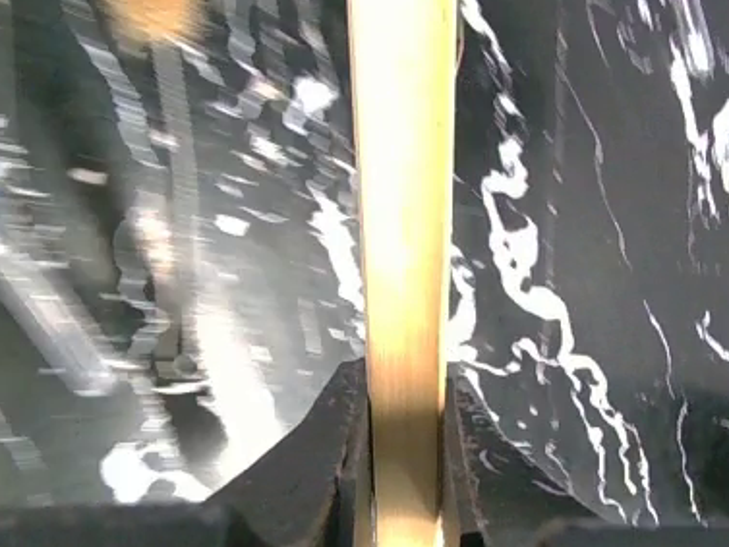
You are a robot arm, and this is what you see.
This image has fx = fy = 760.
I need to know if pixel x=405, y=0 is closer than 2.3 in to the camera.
nope
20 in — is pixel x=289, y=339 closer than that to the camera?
yep
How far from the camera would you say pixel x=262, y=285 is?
10.8 in
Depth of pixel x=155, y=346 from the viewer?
10.3 in
